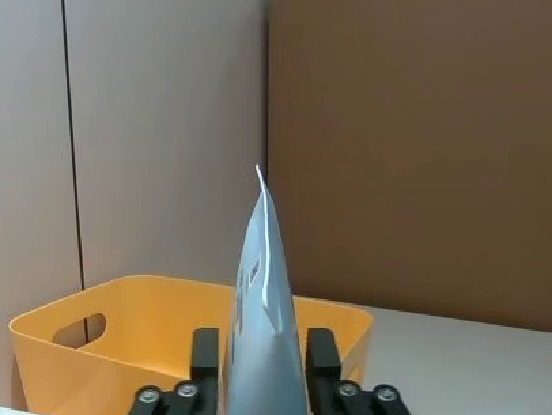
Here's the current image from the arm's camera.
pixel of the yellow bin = <167, 305>
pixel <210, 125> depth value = 76.8 cm.
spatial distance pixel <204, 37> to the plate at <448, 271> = No plate visible.
